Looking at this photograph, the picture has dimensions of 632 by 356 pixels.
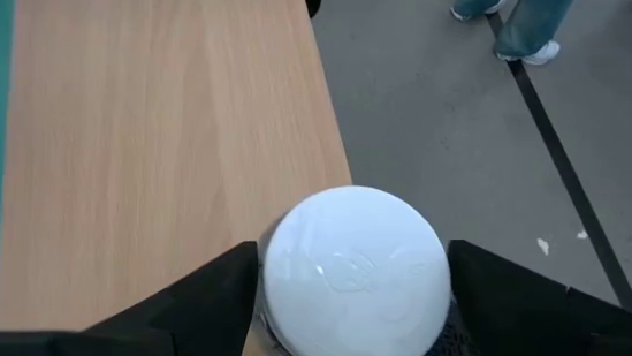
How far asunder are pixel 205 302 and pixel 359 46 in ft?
5.300

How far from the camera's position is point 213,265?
85mm

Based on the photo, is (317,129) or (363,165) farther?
(363,165)

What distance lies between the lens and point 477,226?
1286 mm

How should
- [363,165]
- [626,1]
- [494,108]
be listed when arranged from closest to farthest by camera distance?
[363,165]
[494,108]
[626,1]

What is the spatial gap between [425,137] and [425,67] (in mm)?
339

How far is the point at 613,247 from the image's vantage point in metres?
1.313

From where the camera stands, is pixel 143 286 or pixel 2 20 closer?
pixel 143 286

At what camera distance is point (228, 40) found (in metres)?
0.266

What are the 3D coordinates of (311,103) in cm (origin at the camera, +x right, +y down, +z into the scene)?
(-0.3, -5.0, 25.2)

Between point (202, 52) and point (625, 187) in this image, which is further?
point (625, 187)

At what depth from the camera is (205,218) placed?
0.704ft

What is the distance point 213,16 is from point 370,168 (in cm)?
109.5

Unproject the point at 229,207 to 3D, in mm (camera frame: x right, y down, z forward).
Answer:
(-51, 18, 219)

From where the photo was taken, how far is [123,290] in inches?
7.65

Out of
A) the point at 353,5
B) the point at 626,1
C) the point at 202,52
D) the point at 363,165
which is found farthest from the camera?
the point at 626,1

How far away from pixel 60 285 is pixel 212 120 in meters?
0.125

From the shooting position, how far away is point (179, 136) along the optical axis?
0.233 meters

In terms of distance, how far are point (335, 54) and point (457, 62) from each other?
1.713 feet

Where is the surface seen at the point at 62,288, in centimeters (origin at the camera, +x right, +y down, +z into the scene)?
(-13.3, 5.8, 19.1)

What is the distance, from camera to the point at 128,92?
0.792ft

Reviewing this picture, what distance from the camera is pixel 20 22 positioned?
0.248m

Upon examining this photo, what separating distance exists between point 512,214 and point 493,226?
0.096 metres
